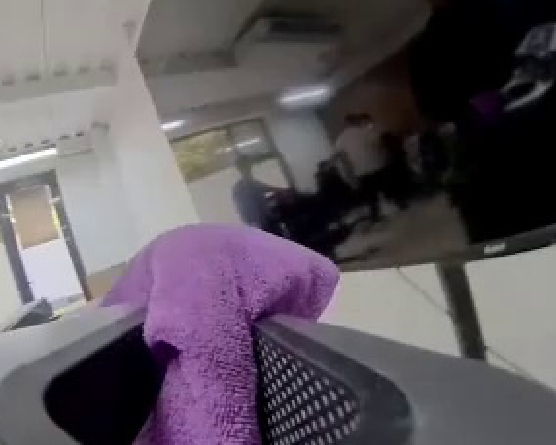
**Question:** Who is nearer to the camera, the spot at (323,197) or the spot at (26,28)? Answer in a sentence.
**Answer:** The spot at (323,197) is closer to the camera.

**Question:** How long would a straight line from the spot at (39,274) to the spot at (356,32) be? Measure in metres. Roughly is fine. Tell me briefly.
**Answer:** Straight line: 4.1 meters.

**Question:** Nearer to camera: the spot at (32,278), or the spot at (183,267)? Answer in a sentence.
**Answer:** The spot at (183,267) sits closer.

